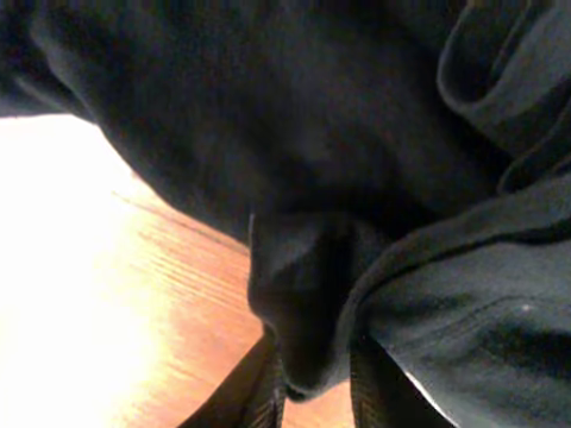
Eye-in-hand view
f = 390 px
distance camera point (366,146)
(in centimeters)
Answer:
9.3
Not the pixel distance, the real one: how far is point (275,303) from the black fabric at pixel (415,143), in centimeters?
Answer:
5.5
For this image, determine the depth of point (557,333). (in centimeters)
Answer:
9.2
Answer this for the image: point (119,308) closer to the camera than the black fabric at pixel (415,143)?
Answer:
No.
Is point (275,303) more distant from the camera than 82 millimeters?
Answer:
Yes.
